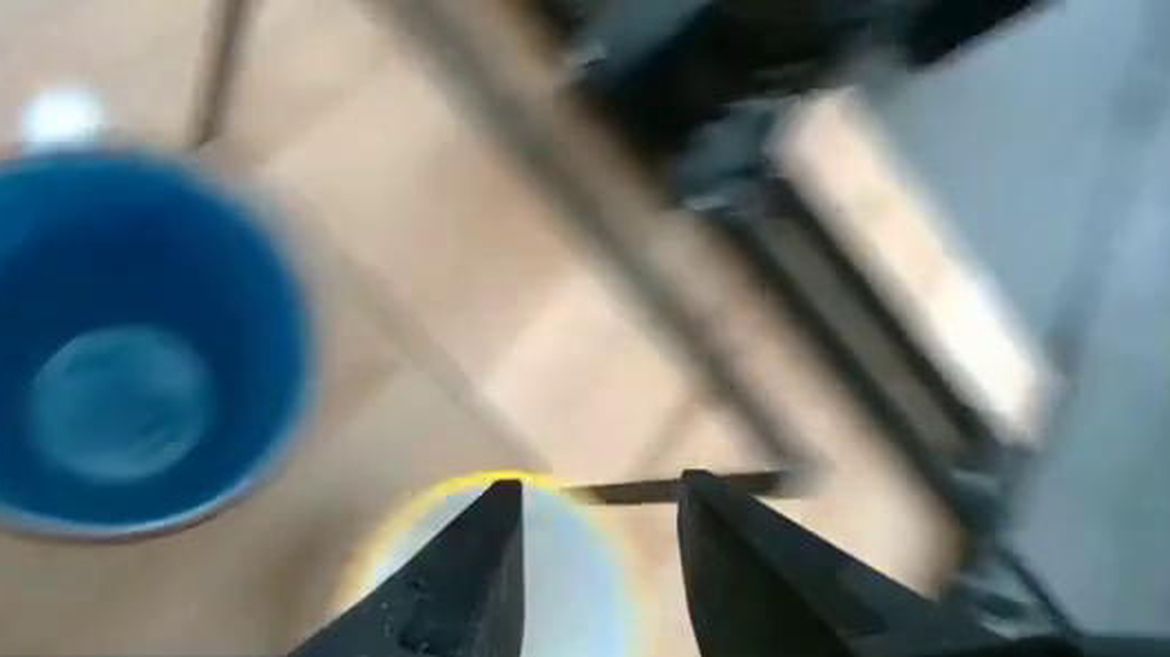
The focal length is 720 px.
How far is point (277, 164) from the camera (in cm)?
31.7
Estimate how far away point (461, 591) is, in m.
0.070
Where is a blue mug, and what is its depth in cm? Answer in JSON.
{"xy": [82, 324], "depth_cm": 22.2}
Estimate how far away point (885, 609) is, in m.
0.063
